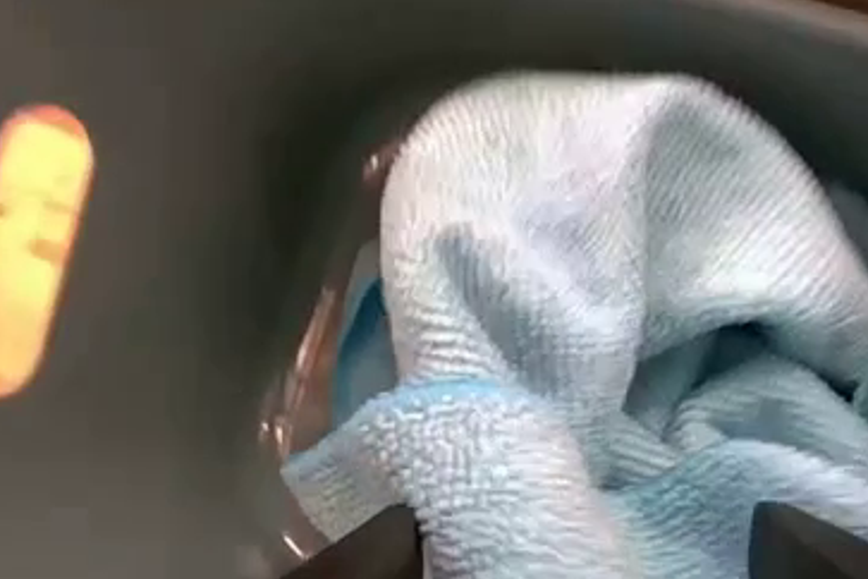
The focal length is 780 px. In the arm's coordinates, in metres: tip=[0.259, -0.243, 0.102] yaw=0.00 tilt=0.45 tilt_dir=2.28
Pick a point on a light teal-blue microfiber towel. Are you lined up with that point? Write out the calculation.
Light teal-blue microfiber towel: at (634, 328)
Where the gripper would land: (599, 533)
Gap right in the image ≈ 0.001 m
Gap up in the image ≈ 0.030 m
Image right, in the arm's axes = (cos(yaw), sin(yaw)) = (cos(0.00), sin(0.00)) = (1.000, 0.000)
Image up, in the arm's axes = (-sin(yaw), cos(yaw)) = (0.000, 1.000)
Move = gap right * image right + gap up * image up = 0.001 * (1.000, 0.000) + 0.030 * (0.000, 1.000) = (0.001, 0.030) m
Goal = tip + move = (0.259, -0.243) + (0.001, 0.030) = (0.260, -0.213) m
Length of the move = sqrt(0.001^2 + 0.030^2) = 0.030 m
Lined up (within 0.02 m)? 0.030 >= 0.02, so no
